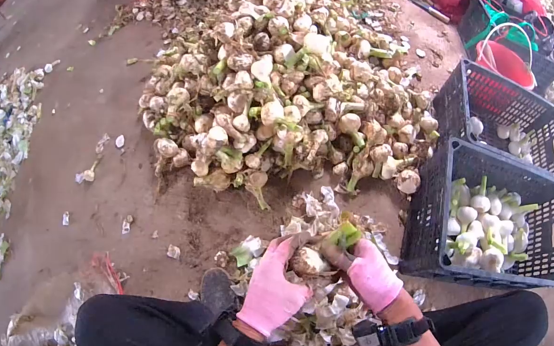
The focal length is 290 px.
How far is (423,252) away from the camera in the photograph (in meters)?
0.58

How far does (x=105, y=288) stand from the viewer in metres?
0.66

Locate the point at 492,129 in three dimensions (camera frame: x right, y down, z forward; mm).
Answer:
(756, -157, 807)

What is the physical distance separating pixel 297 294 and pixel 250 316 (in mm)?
64

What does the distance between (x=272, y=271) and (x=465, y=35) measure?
4.234 feet

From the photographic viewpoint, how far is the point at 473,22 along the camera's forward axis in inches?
36.33

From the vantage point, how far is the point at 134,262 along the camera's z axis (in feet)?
2.35

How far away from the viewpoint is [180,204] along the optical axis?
0.77 meters

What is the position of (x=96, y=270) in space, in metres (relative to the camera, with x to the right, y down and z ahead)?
(-0.515, 0.272, 0.672)

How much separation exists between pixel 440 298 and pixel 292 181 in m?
0.53

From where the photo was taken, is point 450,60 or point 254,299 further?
point 450,60

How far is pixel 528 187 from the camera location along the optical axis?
1.969ft

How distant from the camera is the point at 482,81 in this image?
0.70 metres

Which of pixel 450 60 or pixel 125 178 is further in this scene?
pixel 450 60

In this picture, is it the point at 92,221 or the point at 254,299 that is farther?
the point at 92,221

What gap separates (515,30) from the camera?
2.168 ft

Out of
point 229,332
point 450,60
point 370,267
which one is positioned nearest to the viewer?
point 229,332

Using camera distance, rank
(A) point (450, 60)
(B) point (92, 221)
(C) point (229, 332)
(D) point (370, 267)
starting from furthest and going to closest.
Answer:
(A) point (450, 60), (B) point (92, 221), (D) point (370, 267), (C) point (229, 332)

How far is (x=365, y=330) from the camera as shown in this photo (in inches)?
12.95

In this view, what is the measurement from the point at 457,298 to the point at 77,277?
1075 mm

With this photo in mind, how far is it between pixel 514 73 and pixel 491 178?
471 millimetres

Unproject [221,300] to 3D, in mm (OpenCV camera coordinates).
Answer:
(-139, 308, 649)

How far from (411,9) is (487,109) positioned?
644mm
